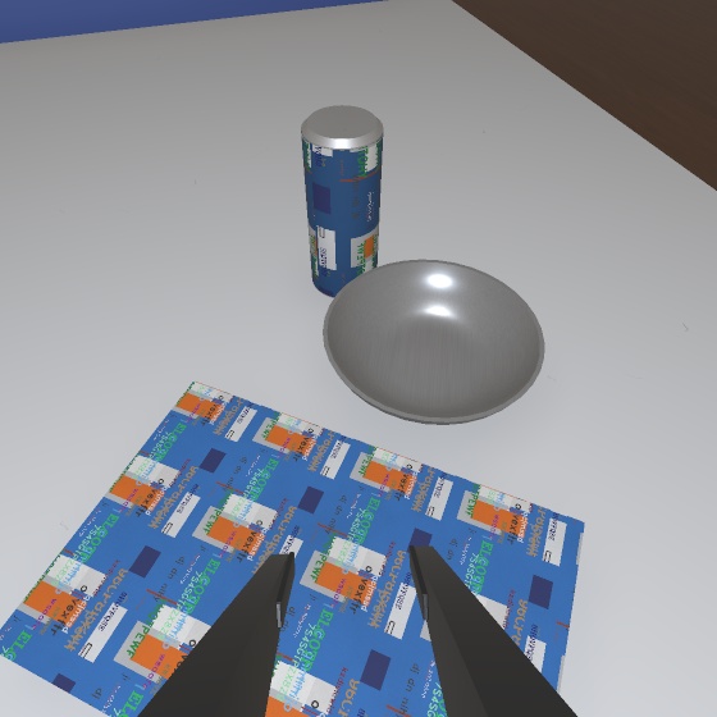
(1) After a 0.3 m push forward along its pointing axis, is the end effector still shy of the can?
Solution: No
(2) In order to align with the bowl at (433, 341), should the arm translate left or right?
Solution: Right
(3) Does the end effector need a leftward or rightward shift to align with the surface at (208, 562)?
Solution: Left
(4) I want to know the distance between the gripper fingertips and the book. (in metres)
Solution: About 0.116 m
